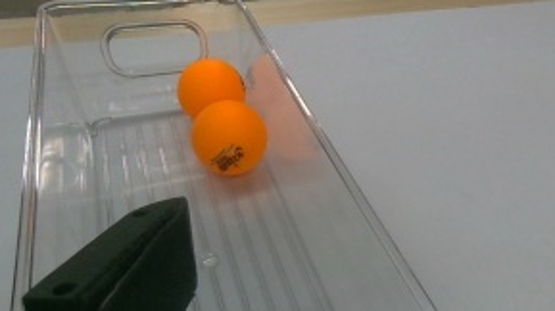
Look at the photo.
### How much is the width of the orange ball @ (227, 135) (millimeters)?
approx. 37 mm

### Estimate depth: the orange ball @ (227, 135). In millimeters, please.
approx. 213 mm

